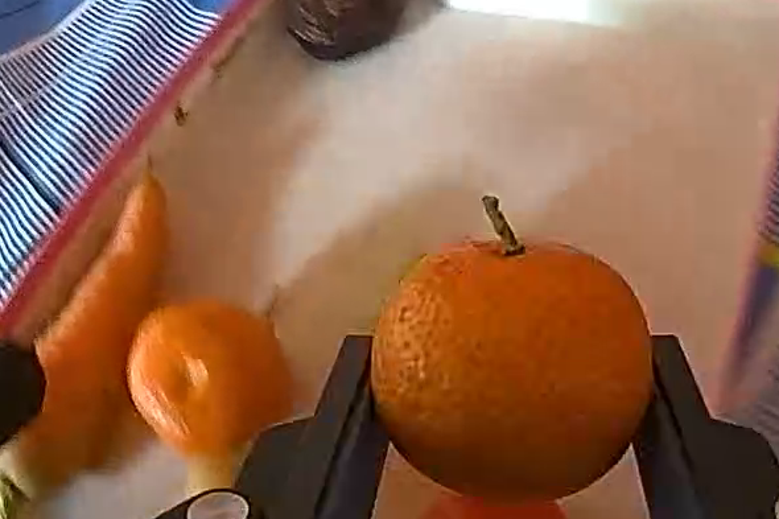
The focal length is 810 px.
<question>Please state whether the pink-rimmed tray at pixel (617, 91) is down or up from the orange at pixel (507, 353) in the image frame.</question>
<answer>up</answer>
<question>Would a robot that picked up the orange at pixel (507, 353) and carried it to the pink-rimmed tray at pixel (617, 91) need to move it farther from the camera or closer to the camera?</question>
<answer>farther</answer>
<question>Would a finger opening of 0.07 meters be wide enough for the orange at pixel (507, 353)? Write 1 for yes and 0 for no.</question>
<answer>1</answer>
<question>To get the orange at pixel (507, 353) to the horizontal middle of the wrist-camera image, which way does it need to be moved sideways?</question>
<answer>left</answer>
